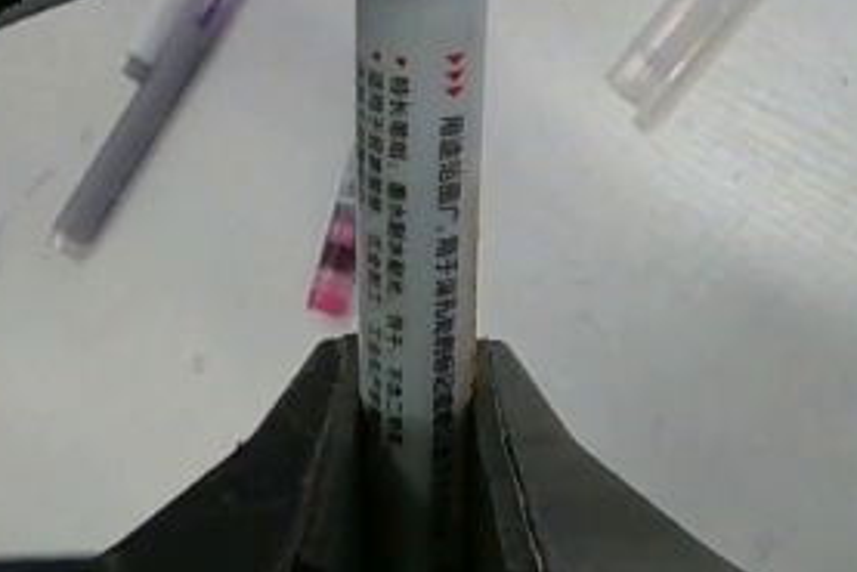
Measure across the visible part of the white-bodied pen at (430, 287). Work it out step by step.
Real span: about 1.2 cm
Opposite edges: (357, 287), (474, 287)
Span in pixels = 474 - 357 = 117 px
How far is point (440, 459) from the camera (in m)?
0.124
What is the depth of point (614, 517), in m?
0.091
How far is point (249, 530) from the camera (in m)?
0.088
